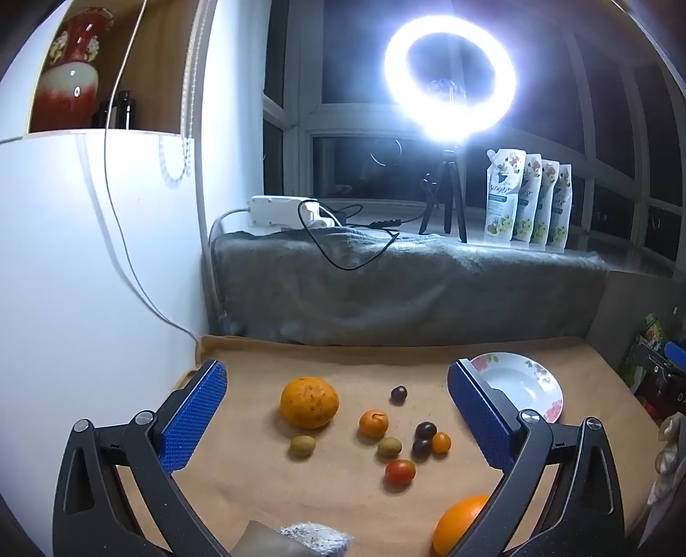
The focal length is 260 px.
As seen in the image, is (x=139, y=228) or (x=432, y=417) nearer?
(x=139, y=228)

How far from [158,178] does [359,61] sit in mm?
1089

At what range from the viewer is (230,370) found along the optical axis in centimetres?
39.6

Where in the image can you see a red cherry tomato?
(400, 472)

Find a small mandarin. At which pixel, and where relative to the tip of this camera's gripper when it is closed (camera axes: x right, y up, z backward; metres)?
[373, 423], offset (0.043, -0.132, -0.152)

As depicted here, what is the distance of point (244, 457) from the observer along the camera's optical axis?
25.0 centimetres

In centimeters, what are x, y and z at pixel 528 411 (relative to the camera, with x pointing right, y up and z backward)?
(6.1, -4.1, -6.1)

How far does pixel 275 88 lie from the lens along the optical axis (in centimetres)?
82.7

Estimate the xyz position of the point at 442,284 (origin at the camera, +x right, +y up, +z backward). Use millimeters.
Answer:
(163, 0, -390)

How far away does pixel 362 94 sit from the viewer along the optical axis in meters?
0.939

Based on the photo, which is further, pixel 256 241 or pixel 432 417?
pixel 256 241

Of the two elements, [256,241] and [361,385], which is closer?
[361,385]

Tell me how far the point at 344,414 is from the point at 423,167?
1081mm

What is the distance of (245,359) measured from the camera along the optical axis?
0.420 metres

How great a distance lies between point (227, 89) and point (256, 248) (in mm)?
358

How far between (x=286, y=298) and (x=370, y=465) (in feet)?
0.950

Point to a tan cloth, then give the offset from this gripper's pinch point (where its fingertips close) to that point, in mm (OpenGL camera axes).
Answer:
[343, 506], offset (6, -193, -69)

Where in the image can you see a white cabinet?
(86, 279)

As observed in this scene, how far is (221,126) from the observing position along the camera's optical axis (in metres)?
0.413

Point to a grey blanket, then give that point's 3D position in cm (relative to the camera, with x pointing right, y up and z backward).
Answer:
[407, 283], at (10.9, 0.2, -40.0)

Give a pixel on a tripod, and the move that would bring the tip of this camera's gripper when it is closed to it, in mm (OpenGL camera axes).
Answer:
(449, 187), offset (219, 226, -331)

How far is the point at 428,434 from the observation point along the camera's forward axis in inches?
10.67

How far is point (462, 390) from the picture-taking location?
0.088 metres
